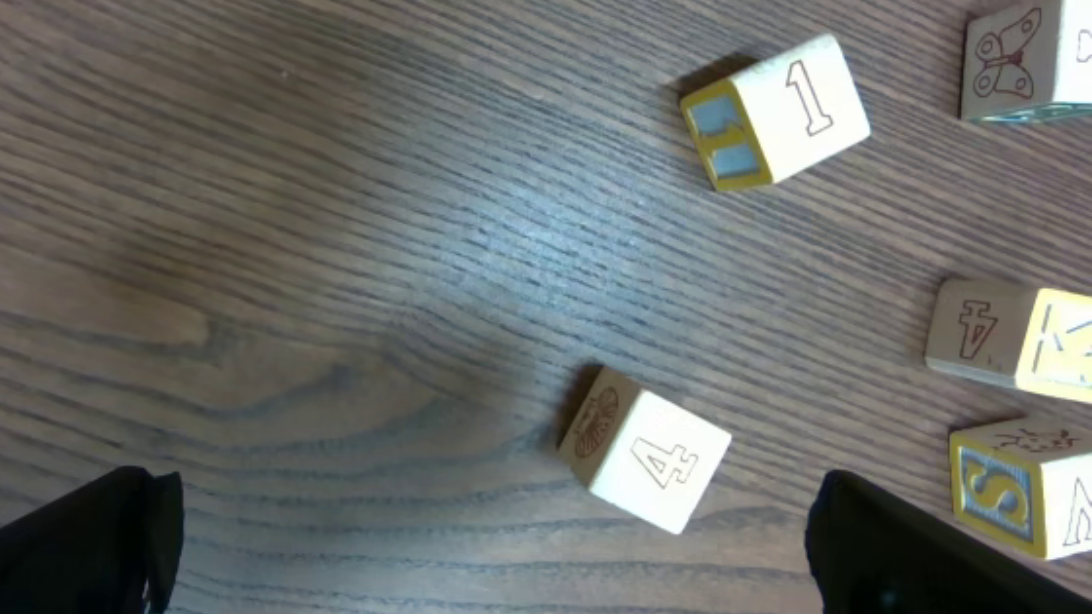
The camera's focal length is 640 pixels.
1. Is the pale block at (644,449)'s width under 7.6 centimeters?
Yes
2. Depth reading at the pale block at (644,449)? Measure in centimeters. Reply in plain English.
Around 16.2 centimeters.
